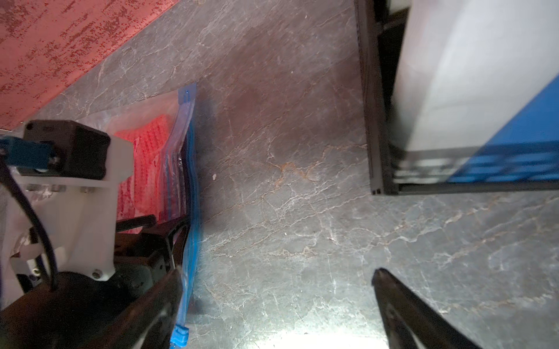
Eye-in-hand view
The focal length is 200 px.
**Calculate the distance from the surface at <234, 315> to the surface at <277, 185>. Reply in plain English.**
Straight line: 5.8 in.

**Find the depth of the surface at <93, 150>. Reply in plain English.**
5.1 in from the camera.

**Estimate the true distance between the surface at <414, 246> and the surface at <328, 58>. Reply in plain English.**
Around 7.5 in.

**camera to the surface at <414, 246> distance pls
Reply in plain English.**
Its depth is about 6.5 in.

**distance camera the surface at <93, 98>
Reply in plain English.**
15.6 in from the camera.

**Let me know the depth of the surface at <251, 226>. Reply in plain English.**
I'd estimate 9.0 in.

